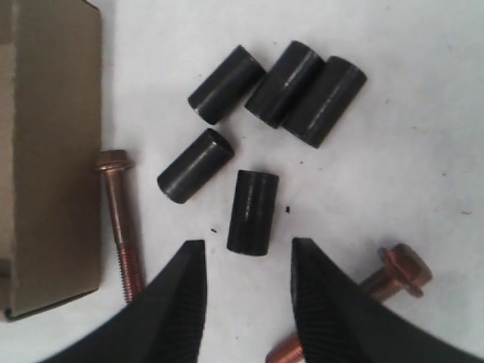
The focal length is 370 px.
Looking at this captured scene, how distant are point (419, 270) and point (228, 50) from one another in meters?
0.122

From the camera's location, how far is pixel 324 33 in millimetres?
160

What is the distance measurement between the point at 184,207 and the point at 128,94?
67 mm

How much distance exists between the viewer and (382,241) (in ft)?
0.484

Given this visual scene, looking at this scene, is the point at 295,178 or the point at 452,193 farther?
the point at 295,178

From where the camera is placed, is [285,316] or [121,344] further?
[285,316]

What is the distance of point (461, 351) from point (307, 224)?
98 mm

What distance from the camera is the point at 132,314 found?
76 millimetres

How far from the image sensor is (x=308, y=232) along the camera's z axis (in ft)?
0.516

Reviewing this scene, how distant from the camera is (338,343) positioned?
0.222 feet

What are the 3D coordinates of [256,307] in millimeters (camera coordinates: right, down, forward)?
(6, 62, 163)

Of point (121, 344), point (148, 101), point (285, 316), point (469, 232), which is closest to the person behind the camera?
point (121, 344)

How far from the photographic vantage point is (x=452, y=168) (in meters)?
0.140

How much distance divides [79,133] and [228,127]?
2.92 inches

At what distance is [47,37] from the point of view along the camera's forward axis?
0.559ft

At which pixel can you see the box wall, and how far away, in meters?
(59, 166), 0.171 meters

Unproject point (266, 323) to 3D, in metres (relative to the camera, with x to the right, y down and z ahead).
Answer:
(0.010, 0.068, 0.161)

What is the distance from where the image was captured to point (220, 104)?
15.8 centimetres
